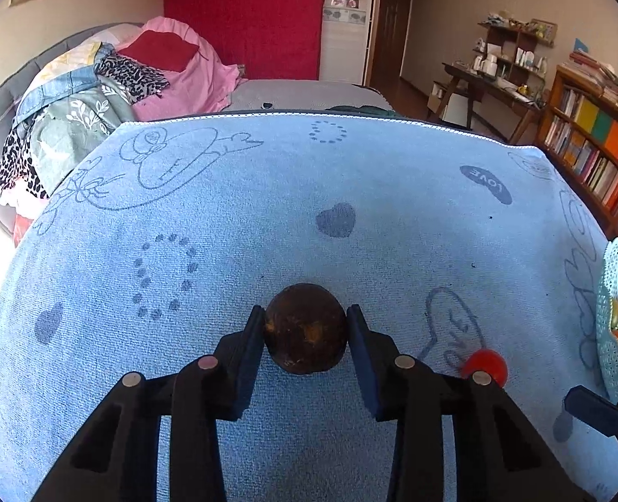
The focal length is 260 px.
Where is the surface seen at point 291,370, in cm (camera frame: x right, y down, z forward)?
(-0.8, 5.4, 11.0)

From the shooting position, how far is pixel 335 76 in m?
2.619

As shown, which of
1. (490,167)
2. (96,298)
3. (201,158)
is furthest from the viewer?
(490,167)

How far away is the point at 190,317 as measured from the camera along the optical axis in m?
0.138

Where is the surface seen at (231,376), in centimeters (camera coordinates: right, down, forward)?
(-2.5, 4.0, 7.5)

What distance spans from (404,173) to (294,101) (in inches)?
54.33

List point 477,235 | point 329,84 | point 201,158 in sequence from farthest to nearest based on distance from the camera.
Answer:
point 329,84
point 201,158
point 477,235

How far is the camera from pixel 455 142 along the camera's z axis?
1.105 ft

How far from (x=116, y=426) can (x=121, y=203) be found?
0.207 m

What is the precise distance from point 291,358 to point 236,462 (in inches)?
2.42

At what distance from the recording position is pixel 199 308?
0.142 meters

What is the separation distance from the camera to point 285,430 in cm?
10.5

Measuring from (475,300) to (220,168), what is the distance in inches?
9.49

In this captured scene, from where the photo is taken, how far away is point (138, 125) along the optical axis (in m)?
0.317

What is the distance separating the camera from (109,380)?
103mm

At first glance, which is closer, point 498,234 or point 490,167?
point 498,234

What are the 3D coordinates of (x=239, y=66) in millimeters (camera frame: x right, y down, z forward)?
(-729, -1941, 2218)

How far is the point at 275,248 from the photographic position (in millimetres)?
175

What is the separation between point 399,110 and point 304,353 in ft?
10.571

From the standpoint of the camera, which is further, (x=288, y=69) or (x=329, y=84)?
(x=288, y=69)

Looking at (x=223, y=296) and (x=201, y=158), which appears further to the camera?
(x=201, y=158)

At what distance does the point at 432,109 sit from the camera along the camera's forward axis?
2398 mm

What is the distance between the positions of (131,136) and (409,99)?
3.792 metres
